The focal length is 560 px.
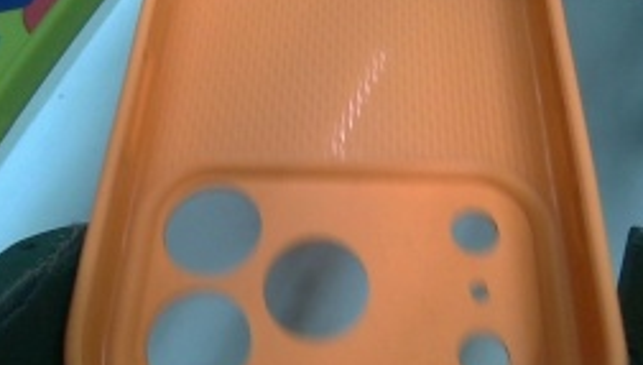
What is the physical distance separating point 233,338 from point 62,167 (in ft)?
0.250

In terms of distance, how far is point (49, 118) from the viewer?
0.176m

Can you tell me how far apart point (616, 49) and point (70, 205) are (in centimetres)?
19.1

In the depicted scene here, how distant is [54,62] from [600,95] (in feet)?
0.603

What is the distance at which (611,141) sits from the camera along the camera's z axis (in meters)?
0.185

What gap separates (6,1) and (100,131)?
55 mm

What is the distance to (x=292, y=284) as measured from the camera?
158 mm

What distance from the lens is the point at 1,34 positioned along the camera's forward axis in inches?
6.93

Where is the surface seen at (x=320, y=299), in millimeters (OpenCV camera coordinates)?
(0, 34, 157)

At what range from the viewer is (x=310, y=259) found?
0.530ft

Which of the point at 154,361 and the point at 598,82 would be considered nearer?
the point at 154,361

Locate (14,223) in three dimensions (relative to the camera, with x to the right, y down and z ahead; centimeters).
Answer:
(-9.2, 1.2, 16.2)

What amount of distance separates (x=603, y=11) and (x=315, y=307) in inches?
5.97

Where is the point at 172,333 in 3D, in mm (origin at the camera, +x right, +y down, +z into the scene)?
(-41, 42, 150)

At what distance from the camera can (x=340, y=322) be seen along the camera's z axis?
15.3cm

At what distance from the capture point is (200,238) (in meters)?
0.161

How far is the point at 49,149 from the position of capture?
17.2 cm

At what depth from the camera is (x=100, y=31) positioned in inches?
7.53

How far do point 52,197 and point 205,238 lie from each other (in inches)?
1.94
